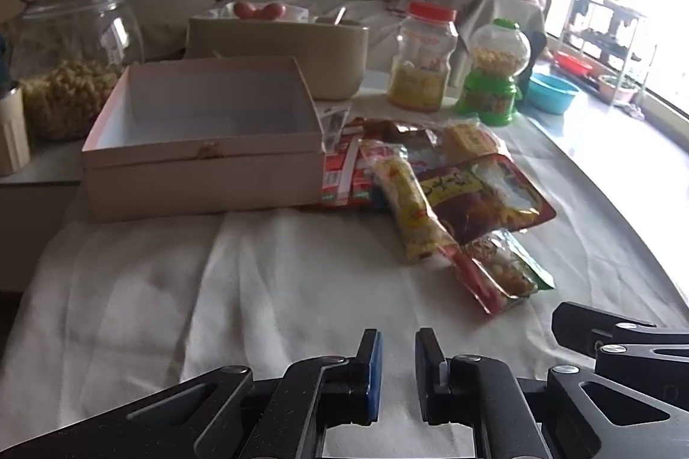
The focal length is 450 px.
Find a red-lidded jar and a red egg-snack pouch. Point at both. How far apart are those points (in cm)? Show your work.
Red-lidded jar: pixel (428, 38), depth ~ 54.0 cm
Red egg-snack pouch: pixel (477, 196), depth ~ 39.0 cm
Offset in the image plane ~ 22.3 cm
Depth offset = 54.0 - 39.0 = 15.0 cm
Distance = sqrt(offset in the image plane**2 + depth offset**2) = sqrt(22.3**2 + 15.0**2) = 26.9 cm
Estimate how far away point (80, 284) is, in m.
0.248
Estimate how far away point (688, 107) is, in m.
2.579
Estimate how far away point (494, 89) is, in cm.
58.5
